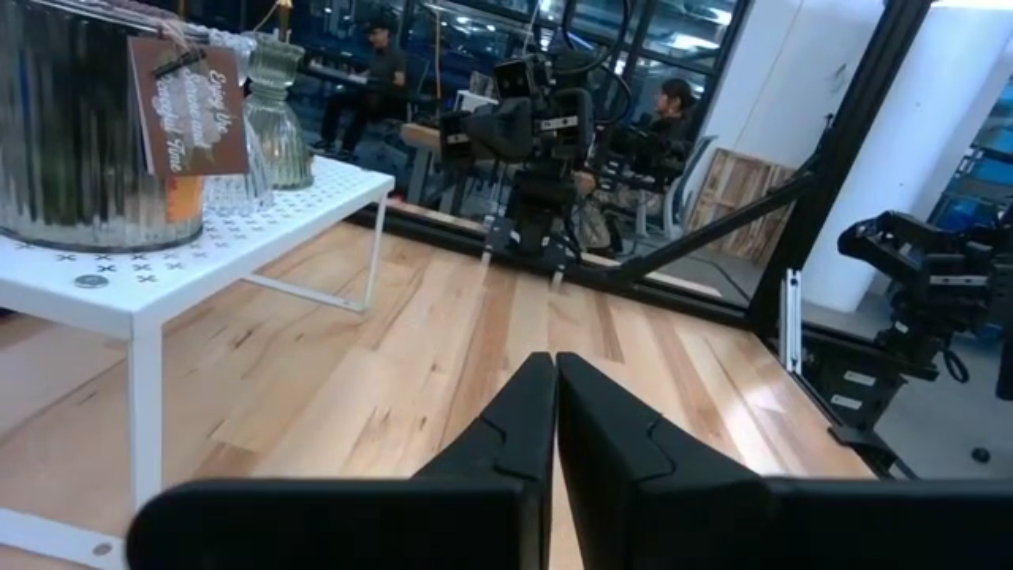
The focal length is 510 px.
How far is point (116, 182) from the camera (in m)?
0.199
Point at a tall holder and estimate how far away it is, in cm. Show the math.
Pixel: (269, 113)
Opposite edges: (270, 35), (281, 188)
Size in the image = √((281 - 270)² + (188 - 35)²) = 153 px
True size ≈ 10.2 cm
Distance from the camera = focal length × true size / size in the image = 510 × 10.2 / 153 = 34.0 cm
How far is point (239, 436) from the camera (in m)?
0.338
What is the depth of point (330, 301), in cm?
54.5
